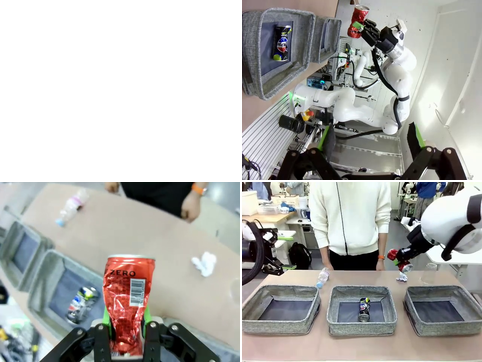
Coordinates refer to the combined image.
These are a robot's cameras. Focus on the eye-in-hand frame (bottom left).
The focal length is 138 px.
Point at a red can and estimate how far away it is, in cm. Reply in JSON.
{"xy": [129, 294], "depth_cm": 11.3}
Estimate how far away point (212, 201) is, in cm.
121.2
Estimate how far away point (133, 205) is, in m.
0.43
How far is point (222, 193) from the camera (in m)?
1.10
